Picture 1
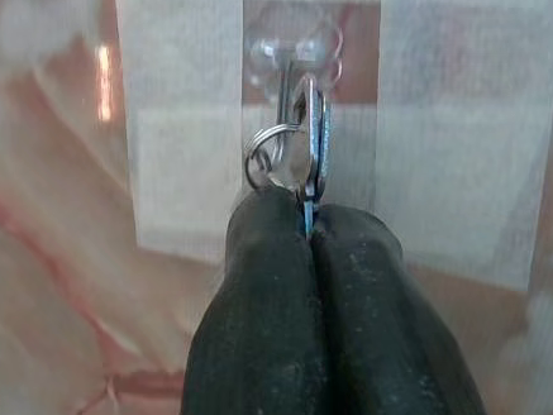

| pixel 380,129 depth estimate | 112mm |
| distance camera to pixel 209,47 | 119mm |
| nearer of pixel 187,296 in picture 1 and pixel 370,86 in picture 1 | pixel 370,86 in picture 1 |
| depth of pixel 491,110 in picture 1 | 104mm |
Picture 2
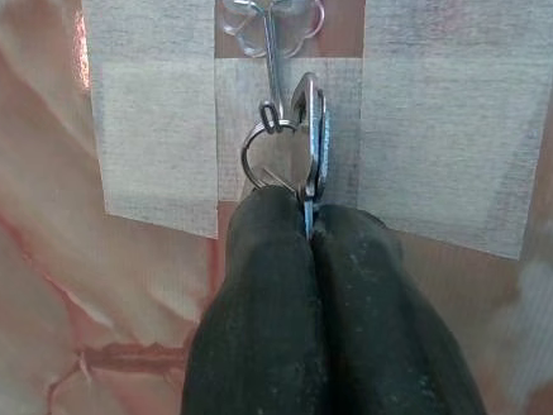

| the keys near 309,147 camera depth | 108mm |
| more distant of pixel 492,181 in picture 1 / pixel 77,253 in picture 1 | pixel 77,253 in picture 1 |
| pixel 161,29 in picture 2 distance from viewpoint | 111mm |
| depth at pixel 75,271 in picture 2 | 155mm |
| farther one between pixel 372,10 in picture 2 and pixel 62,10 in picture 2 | pixel 62,10 in picture 2 |
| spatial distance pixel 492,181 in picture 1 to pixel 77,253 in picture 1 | 123mm |
